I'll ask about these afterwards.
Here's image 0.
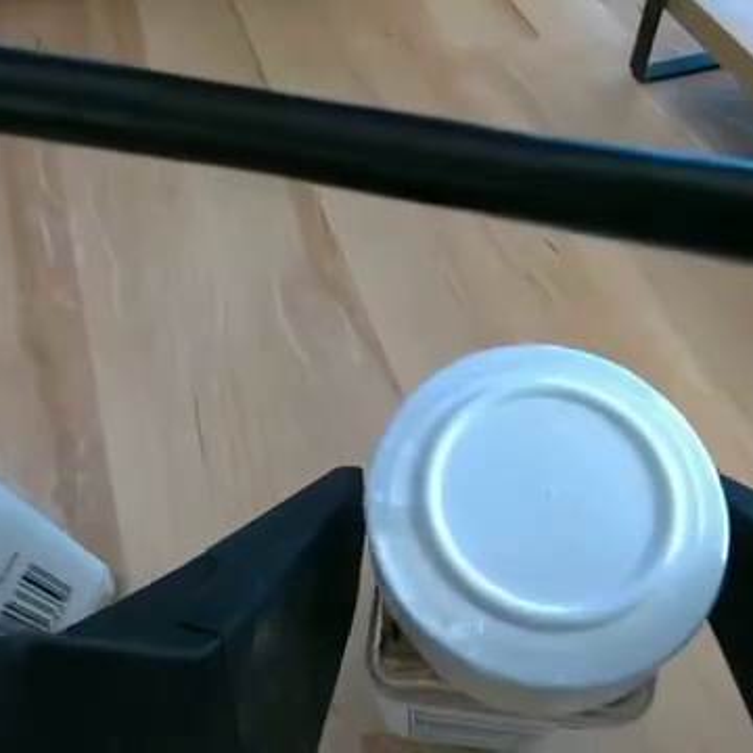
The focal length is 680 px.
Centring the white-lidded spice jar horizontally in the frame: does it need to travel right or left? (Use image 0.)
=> Left.
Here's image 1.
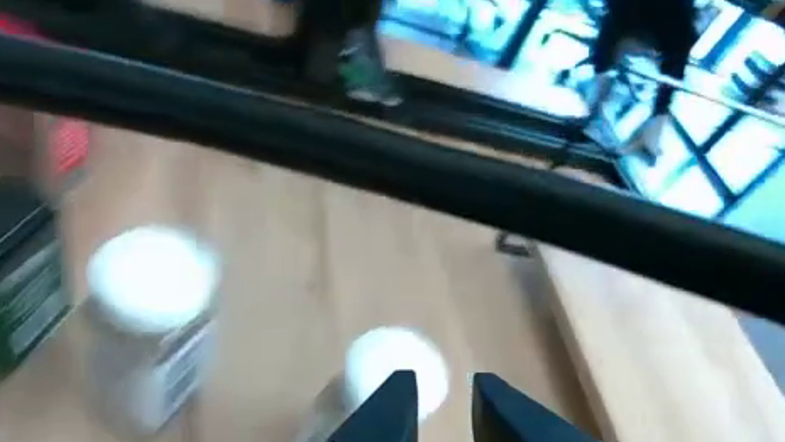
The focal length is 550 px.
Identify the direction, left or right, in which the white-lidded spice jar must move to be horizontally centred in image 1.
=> Right.
